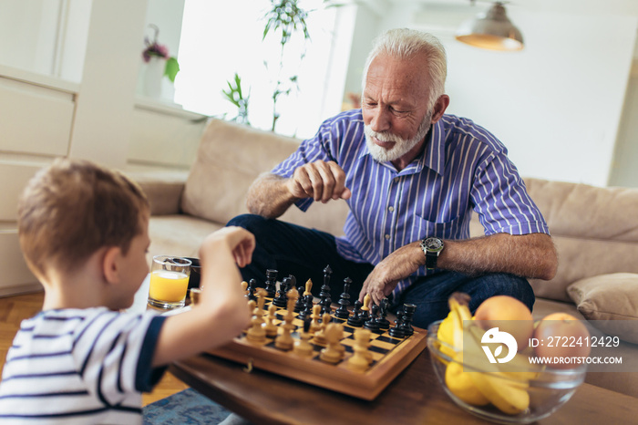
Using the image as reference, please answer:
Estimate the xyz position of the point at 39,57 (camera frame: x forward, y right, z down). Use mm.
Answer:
(2652, -1440, -801)

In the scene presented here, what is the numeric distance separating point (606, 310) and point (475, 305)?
56 centimetres

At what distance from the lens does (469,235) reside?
209cm

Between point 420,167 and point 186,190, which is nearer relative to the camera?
point 420,167

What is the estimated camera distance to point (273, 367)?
2.80 ft

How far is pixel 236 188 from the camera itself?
106 inches

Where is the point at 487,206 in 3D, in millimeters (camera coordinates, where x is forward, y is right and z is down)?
(1641, 536, -19)

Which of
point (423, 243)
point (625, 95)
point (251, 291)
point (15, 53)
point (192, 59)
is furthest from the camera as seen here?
point (625, 95)

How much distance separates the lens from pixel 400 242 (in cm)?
179

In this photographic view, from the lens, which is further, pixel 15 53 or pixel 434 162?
pixel 15 53

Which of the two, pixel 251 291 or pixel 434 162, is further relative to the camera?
pixel 434 162

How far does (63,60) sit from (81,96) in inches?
8.8

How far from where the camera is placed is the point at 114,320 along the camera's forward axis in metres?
0.70

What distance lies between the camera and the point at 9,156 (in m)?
2.29

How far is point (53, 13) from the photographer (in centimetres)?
259

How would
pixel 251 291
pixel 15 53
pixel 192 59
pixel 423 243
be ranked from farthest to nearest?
pixel 192 59 → pixel 15 53 → pixel 423 243 → pixel 251 291

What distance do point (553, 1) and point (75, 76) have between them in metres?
5.66

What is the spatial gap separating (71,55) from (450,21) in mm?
5712

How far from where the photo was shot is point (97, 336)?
68 cm

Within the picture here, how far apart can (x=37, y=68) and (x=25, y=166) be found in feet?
2.12

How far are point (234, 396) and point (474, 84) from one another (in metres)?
6.61

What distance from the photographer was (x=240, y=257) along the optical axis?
0.94 meters

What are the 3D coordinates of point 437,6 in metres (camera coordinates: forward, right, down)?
(7.08, 1.64, -2.83)
